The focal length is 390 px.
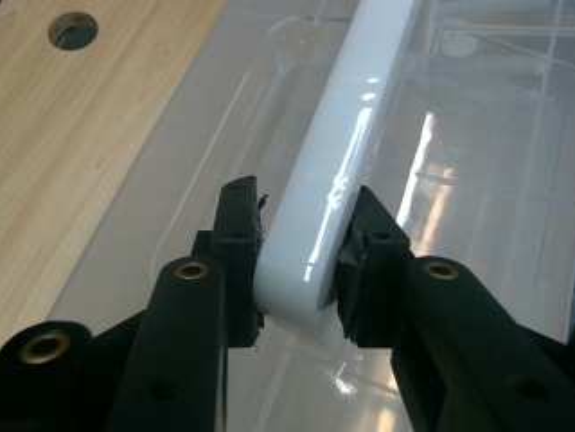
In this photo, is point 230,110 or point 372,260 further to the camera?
point 230,110

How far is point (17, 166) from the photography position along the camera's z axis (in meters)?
0.327

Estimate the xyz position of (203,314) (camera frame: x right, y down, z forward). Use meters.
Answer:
(-0.014, 0.016, 0.064)

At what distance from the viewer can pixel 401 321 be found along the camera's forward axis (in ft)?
0.273

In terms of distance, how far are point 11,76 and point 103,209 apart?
16.9 cm

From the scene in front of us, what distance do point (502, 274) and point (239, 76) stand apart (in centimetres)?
29.8

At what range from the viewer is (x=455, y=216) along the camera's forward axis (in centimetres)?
35.2

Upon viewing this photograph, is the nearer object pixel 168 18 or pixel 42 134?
pixel 42 134

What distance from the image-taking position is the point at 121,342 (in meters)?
0.066

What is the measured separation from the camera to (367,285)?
85mm

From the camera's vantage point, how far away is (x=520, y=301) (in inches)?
13.27

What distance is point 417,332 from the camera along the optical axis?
7.8 cm

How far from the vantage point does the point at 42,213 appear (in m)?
0.317

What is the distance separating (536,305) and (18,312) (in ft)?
1.381

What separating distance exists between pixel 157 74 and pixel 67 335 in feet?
1.178

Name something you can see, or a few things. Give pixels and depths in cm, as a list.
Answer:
- white handle (333,170): 9.4 cm

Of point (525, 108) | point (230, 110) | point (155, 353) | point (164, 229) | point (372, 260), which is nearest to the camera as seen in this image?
point (155, 353)

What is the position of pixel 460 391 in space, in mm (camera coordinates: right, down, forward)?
(24, 25, 56)
